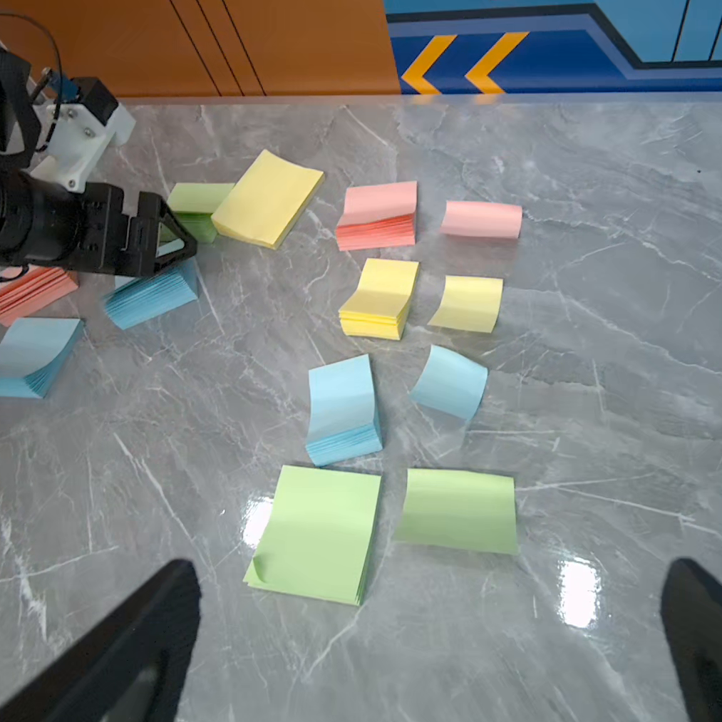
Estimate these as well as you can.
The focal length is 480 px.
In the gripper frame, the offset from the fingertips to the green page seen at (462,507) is 0.020 m right, 0.175 m down and 0.180 m forward.
